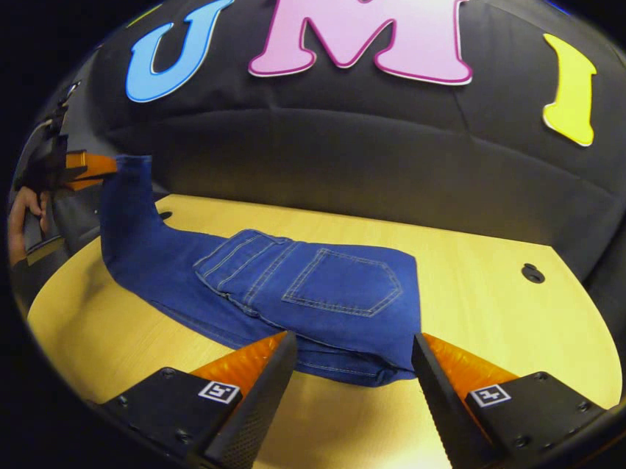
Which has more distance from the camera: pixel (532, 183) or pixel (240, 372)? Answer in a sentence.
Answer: Of the two, pixel (240, 372) and pixel (532, 183), the farther is pixel (532, 183).
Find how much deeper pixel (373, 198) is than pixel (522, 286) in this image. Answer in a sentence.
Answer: With pixel (522, 286) set to zero depth, pixel (373, 198) sits at 7.0 inches.
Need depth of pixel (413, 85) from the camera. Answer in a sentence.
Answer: In this image, the depth of pixel (413, 85) is roughly 10.8 inches.
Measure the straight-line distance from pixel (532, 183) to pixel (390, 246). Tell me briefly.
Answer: Straight-line distance, pixel (532, 183) to pixel (390, 246): 13.1 inches.
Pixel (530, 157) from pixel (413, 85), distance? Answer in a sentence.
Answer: distance from pixel (530, 157) to pixel (413, 85) is roughly 10.4 inches
